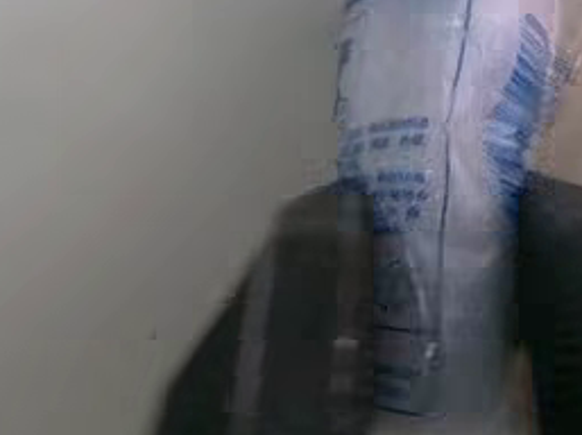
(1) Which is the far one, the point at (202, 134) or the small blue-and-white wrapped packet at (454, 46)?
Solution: The point at (202, 134) is further away.
